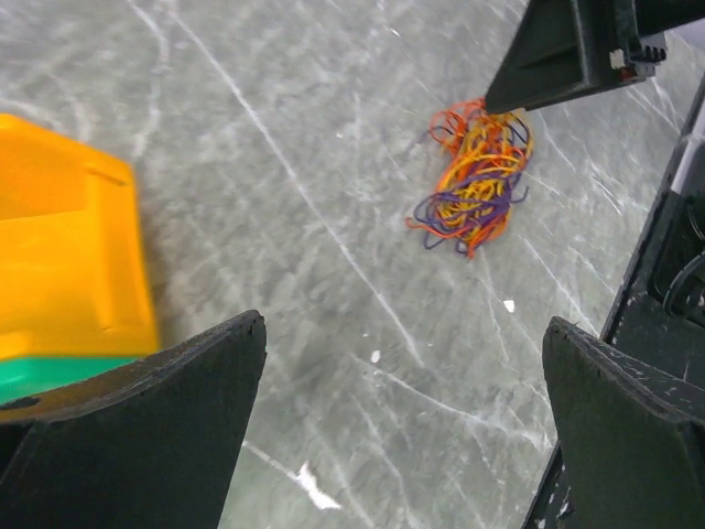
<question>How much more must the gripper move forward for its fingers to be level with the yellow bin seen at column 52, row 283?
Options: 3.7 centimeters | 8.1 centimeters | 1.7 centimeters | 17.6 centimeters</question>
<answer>8.1 centimeters</answer>
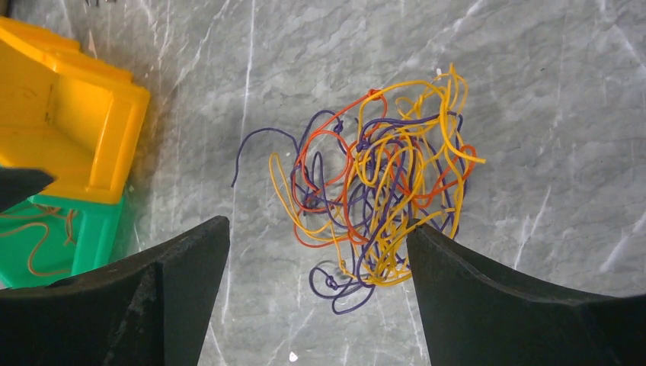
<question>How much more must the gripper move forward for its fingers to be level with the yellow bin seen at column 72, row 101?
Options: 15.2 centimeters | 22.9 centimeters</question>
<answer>22.9 centimeters</answer>
